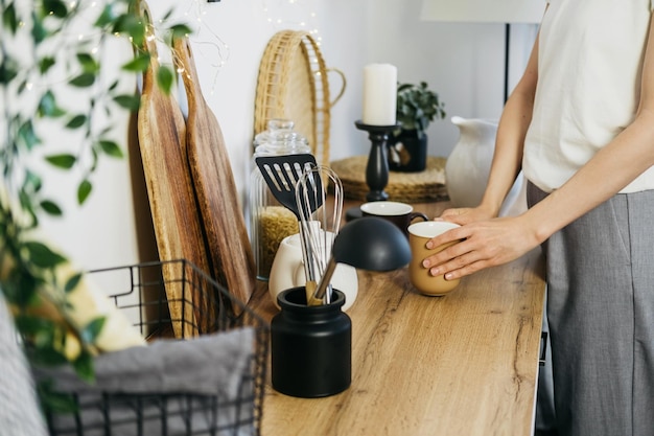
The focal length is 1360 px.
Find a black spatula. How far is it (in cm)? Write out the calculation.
Location: (286, 197)
Edges: (284, 155), (320, 301)
Size in pixels = √((320 - 284)² + (301 - 155)²) = 150 px
Physical size ≈ 23.3 cm
Distance from the camera = focal length × physical size / size in pixels = 1360 × 23.3 / 150 = 211.3 cm
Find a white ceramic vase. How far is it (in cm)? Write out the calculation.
Location: (474, 164)
Edges: (469, 118), (477, 204)
Size in pixels = √((477 - 469)² + (204 - 118)²) = 86 px
Physical size ≈ 16.6 cm
Distance from the camera = focal length × physical size / size in pixels = 1360 × 16.6 / 86 = 262.5 cm
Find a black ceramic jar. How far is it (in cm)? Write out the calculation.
Location: (310, 346)
Edges: (303, 287), (314, 396)
Size in pixels = √((314 - 303)² + (396 - 287)²) = 110 px
Physical size ≈ 14.4 cm
Distance from the camera = focal length × physical size / size in pixels = 1360 × 14.4 / 110 = 178.0 cm
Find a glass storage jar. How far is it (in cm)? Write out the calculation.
Location: (263, 198)
Edges: (261, 279), (280, 120)
Size in pixels = √((280 - 261)² + (279 - 120)²) = 160 px
Physical size ≈ 26.1 cm
Distance from the camera = focal length × physical size / size in pixels = 1360 × 26.1 / 160 = 221.8 cm
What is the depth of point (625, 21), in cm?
214.2
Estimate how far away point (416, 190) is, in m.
2.776
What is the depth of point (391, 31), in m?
3.354
